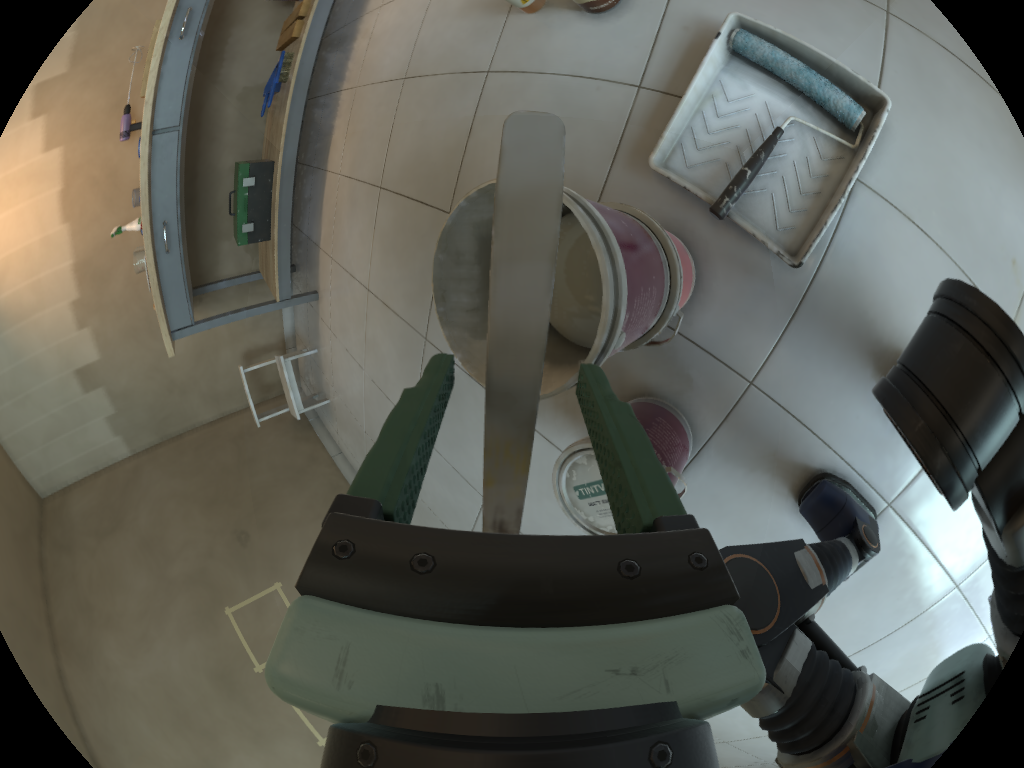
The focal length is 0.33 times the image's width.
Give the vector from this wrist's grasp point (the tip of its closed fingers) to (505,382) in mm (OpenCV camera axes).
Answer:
(-5, 4, -3)

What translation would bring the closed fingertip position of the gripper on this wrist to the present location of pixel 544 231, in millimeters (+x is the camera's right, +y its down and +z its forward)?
(11, -58, -36)

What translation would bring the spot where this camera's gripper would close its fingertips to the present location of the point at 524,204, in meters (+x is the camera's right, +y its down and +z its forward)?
(0.003, -0.068, -0.041)

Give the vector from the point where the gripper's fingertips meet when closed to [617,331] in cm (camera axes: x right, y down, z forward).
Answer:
(7.5, -3.3, 7.2)

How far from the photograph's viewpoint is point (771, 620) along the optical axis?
0.194 m

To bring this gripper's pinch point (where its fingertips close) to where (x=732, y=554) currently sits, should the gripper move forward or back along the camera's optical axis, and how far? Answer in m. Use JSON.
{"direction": "forward", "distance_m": 0.091}

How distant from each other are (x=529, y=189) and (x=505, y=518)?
0.616 ft

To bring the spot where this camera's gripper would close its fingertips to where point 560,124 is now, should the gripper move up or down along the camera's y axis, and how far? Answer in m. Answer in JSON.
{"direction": "up", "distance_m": 0.100}

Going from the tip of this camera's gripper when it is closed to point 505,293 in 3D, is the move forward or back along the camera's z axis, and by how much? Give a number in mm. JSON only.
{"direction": "back", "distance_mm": 23}

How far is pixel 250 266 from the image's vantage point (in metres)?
1.621

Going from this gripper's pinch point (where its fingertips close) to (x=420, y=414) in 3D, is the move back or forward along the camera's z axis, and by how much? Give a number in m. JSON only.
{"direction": "back", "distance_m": 0.054}

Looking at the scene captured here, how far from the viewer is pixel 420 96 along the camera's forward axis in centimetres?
73.9

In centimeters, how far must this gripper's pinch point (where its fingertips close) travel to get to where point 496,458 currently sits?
5.1

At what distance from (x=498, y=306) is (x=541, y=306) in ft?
0.062

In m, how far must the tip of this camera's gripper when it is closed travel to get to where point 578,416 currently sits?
0.611

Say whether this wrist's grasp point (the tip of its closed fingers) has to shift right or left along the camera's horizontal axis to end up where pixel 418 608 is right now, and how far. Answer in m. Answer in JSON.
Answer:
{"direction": "left", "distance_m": 0.017}

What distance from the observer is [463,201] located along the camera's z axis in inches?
10.47

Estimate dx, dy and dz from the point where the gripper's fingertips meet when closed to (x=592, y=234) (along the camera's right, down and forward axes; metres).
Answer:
(0.050, -0.093, 0.037)

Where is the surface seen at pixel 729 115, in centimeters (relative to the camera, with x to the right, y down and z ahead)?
(33.7, -41.7, 33.8)

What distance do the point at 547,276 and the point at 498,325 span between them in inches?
1.21
